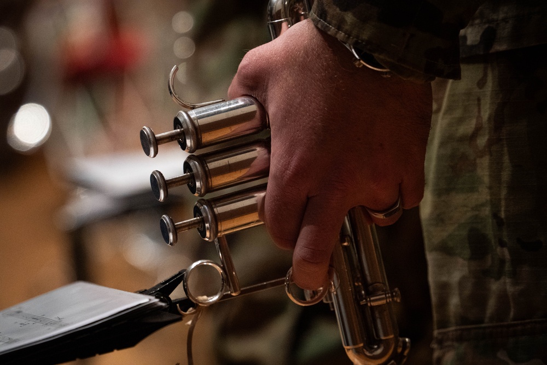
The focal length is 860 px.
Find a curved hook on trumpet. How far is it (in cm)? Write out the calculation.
Position in the image: (178, 98)
Edge pixels: (168, 82), (204, 106)
Apparent span = sqrt((204 - 168)**2 + (106 - 82)**2) = 43 px
True span ~ 2.5 cm
Distance from the camera = focal length * true span / apparent span = 860 * 2.5 / 43 = 50.0 cm
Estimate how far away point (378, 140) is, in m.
0.449
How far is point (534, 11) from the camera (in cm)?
49.3
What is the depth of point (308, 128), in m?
0.447
